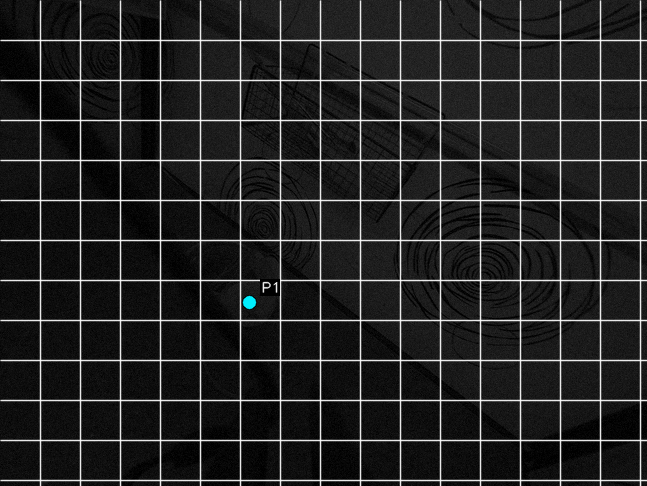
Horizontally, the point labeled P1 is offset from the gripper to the left.
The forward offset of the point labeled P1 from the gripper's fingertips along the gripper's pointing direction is 327 millimeters.
